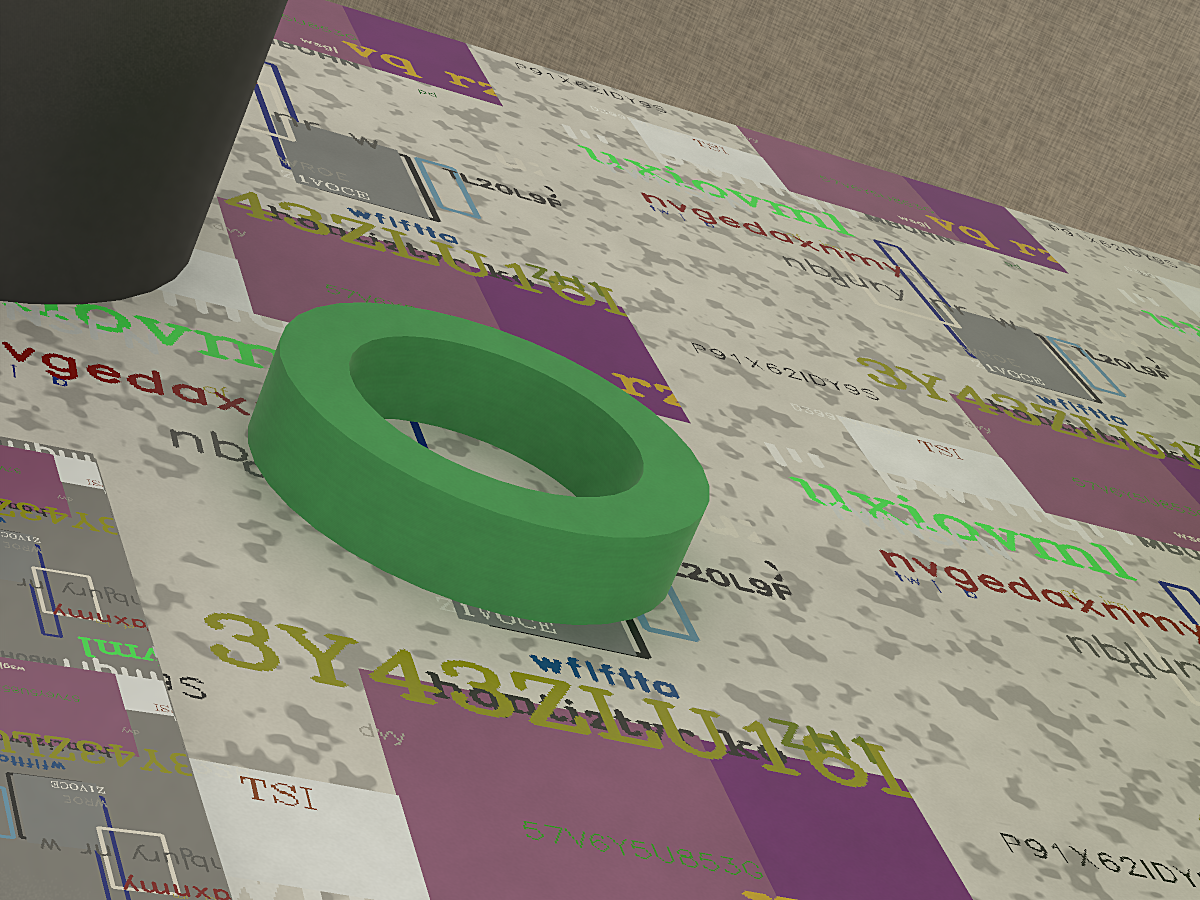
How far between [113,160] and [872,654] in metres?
0.22

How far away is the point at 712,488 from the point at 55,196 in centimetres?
19.3

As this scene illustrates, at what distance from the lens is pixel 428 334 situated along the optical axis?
642 millimetres

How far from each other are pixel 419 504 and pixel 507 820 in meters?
0.09

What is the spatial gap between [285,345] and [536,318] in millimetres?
163

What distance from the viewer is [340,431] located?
57.0 cm

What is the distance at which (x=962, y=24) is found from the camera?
336.6cm

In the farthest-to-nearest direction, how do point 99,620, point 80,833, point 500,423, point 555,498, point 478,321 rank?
1. point 478,321
2. point 500,423
3. point 555,498
4. point 99,620
5. point 80,833

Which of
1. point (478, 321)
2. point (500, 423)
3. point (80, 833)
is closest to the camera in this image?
point (80, 833)

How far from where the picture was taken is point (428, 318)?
0.65 meters

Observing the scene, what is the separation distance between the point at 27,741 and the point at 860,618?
268 mm

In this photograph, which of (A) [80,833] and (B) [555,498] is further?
(B) [555,498]

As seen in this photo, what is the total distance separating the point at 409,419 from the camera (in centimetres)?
65.1

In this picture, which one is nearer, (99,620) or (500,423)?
(99,620)

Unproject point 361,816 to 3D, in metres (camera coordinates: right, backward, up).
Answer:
(-0.045, -0.479, -0.069)

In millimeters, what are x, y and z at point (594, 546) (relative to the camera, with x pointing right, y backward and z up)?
(-1, -574, -22)

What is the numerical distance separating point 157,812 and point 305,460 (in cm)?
15.6

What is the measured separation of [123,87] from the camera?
60.7cm

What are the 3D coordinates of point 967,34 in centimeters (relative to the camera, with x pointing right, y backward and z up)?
(48.8, -336.7, 55.1)

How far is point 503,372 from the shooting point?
2.132 feet

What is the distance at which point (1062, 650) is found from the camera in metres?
0.68

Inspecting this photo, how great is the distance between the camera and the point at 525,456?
65.6 centimetres

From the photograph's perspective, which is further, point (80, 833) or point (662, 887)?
point (662, 887)
